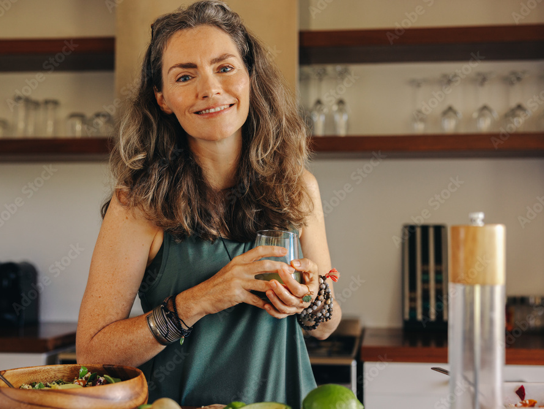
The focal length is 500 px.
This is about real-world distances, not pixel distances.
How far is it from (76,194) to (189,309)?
6.83 feet

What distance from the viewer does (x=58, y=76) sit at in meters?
2.85

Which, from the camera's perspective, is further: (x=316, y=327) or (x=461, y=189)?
(x=461, y=189)

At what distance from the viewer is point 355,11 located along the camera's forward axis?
2.66 m

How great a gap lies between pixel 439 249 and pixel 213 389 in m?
1.65

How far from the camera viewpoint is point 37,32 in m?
2.91

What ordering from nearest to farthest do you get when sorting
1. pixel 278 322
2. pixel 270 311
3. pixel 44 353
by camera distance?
pixel 270 311
pixel 278 322
pixel 44 353

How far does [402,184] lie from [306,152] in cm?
134

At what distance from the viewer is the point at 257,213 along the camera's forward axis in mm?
1190

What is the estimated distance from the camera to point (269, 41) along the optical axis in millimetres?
2297

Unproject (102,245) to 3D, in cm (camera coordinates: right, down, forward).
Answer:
(-35, 9, 104)

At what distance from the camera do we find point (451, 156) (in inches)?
95.7

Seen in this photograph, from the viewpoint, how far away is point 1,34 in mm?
2933

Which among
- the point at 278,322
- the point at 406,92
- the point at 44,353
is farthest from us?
the point at 406,92

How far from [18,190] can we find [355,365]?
2.08m

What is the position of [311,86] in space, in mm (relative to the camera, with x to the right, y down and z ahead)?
(205, -616, 2604)

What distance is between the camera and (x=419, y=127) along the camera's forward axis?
7.97ft

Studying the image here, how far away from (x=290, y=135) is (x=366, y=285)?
4.87 feet

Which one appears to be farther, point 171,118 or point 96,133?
point 96,133

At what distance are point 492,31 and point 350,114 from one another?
767mm

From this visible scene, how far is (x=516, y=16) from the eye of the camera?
2.53 metres

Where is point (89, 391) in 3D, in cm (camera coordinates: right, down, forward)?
(-23, 24, 65)
